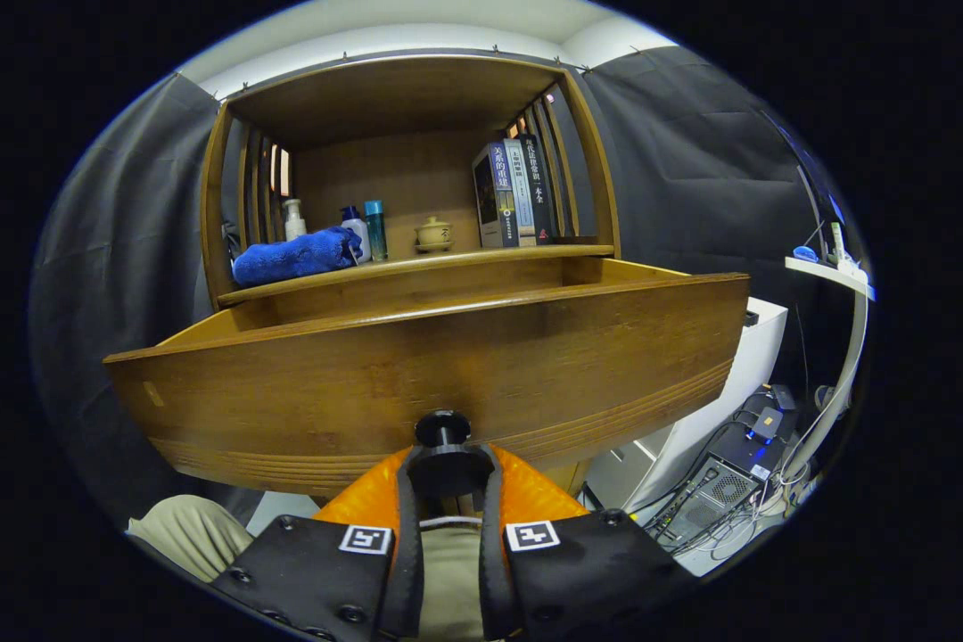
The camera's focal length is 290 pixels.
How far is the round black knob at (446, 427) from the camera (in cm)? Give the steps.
Actual size ~ 2.7 cm
Edge pixels: (415, 430), (469, 425)
Size in the image = sqrt((469 - 415)**2 + (430 - 425)**2) = 54 px
Distance from the camera = focal length * actual size / size in the image = 290 * 2.7 / 54 = 14.5 cm
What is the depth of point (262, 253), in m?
0.30
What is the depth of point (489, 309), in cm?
12.6
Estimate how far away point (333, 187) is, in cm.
54.0
